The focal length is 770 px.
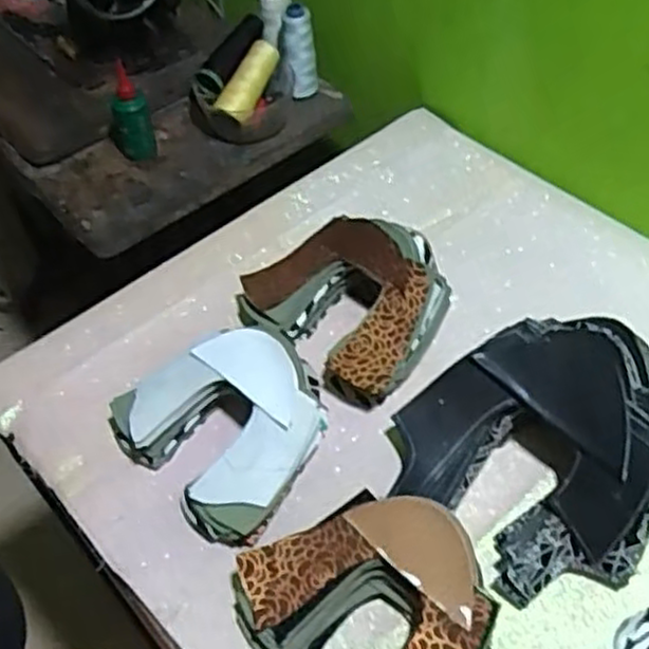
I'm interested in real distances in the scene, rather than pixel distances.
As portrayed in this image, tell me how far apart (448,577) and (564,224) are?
0.446 meters

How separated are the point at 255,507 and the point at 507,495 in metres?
0.204

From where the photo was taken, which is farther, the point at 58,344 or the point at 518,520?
the point at 58,344

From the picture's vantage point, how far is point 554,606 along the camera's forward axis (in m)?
0.567

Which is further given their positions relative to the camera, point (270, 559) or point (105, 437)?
point (105, 437)

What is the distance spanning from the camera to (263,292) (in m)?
0.731

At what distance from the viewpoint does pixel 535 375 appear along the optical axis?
1.987 ft

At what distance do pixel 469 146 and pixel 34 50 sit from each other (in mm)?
584

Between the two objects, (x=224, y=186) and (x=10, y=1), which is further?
(x=10, y=1)

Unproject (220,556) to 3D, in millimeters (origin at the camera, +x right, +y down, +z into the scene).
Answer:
(-84, 186, 610)

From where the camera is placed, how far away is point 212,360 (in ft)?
2.105

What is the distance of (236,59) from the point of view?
0.935 meters

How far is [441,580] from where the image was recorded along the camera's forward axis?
52.4cm

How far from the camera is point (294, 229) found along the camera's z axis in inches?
32.85

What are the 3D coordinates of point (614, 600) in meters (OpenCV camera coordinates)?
(0.211, 0.202, 0.567)

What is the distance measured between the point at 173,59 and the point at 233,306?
1.371 ft

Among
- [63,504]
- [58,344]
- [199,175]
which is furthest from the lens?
[199,175]

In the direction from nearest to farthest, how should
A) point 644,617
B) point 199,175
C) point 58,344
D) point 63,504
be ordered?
point 644,617 → point 63,504 → point 58,344 → point 199,175

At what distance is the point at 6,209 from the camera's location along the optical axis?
1731 millimetres

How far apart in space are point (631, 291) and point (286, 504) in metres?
0.395

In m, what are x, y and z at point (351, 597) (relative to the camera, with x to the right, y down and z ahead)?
(0.019, 0.199, 0.559)

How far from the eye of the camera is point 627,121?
75.5cm

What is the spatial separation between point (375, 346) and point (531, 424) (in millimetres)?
144
